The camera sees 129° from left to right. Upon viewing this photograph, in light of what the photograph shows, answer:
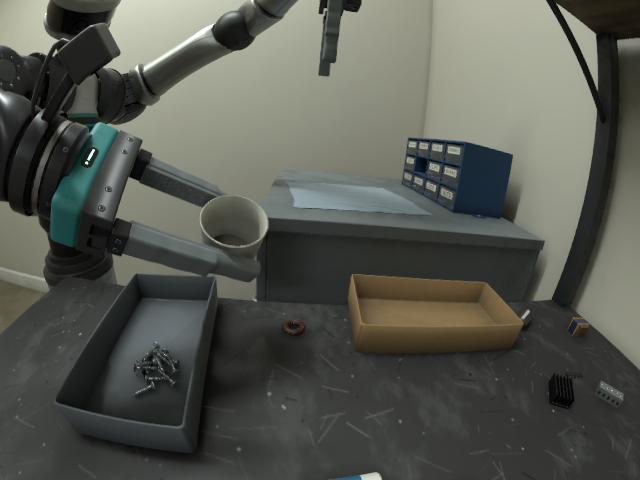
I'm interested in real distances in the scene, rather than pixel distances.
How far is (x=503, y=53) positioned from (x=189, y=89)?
3.517 ft

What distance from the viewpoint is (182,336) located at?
9.53 inches

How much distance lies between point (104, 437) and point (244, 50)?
1158 mm

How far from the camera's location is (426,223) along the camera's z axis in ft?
1.358

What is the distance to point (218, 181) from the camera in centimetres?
106.5

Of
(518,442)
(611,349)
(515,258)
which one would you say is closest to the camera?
(518,442)

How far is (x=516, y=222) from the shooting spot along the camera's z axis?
0.530 metres

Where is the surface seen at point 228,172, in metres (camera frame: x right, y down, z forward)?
(-0.360, -0.266, 1.056)

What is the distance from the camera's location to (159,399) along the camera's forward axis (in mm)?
169

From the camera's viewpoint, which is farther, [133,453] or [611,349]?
[611,349]

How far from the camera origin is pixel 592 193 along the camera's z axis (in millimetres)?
285

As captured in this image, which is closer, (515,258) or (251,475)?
(251,475)

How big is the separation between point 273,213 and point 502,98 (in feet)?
2.084

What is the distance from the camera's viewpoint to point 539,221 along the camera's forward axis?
0.456 m

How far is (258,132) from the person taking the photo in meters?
1.009

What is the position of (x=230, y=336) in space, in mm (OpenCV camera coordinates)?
(-88, 94, 257)

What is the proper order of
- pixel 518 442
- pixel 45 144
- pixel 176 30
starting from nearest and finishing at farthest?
1. pixel 45 144
2. pixel 518 442
3. pixel 176 30

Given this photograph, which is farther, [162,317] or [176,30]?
[176,30]

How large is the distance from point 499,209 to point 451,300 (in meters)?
0.305

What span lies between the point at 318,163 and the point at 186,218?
0.598 metres

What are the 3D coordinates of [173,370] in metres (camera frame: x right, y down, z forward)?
(-0.120, 0.106, 0.193)

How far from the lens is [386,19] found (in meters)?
0.864

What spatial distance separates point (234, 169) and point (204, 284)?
85.0 cm
